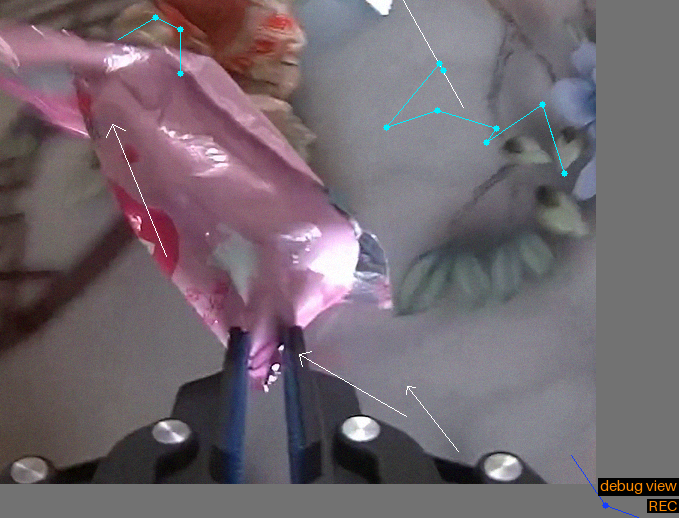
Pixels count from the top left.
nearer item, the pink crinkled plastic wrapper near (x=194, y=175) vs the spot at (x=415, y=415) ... pink crinkled plastic wrapper near (x=194, y=175)
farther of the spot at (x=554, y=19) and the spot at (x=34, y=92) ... spot at (x=554, y=19)
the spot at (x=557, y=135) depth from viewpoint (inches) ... 6.2
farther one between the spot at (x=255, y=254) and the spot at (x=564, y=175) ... spot at (x=564, y=175)
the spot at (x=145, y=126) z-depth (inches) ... 4.2
